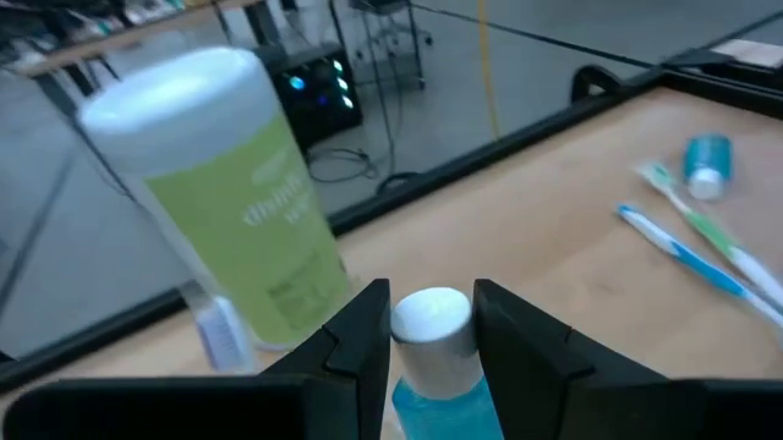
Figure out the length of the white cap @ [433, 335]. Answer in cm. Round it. ~3 cm.
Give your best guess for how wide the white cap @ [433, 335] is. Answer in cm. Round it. ~2 cm.
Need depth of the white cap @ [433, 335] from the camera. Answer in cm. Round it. ~10 cm.
